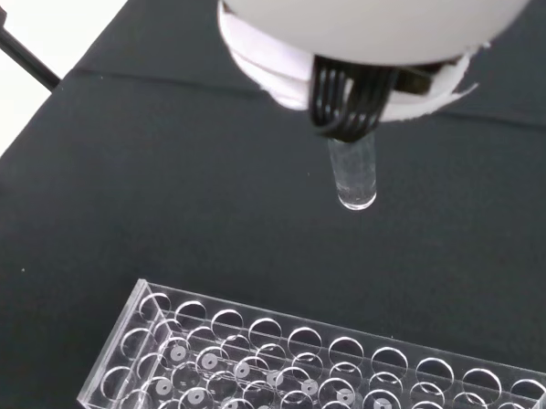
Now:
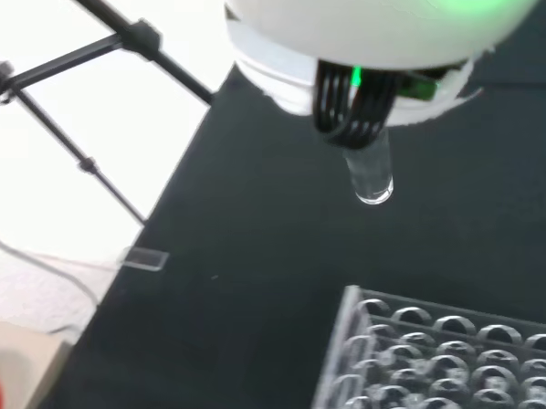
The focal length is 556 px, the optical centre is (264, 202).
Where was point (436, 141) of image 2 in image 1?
[274, 151]
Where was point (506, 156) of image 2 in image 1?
[331, 169]
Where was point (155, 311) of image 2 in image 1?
out of view
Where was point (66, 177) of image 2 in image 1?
out of view
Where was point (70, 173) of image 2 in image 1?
out of view
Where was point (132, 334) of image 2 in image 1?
out of view
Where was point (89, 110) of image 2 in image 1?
out of view
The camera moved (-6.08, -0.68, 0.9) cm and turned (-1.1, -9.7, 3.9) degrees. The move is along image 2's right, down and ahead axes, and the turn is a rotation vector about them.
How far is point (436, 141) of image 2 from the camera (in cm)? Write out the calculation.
Same point in image 1: (274, 151)
Lens distortion: small
Corrected for the turn = (274, 151) rotated by (1.1, 9.7, -3.9) degrees = (365, 135)
Parallax in x = 365 - 436 = -71 px
Pixels from centre = 365 - 264 = 101 px
Depth = (focal length × move right - pixels from centre × move ahead) / parallax = (556 × (-6.08) - 101 × 0.9) / (-71) = (-3380.48 - 90.9) / (-71) = -3471.38 / (-71) = 48.9 cm
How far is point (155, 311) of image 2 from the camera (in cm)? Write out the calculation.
Same point in image 1: out of view, so can't triangulate
Depth by eye ≈ 46.7 cm
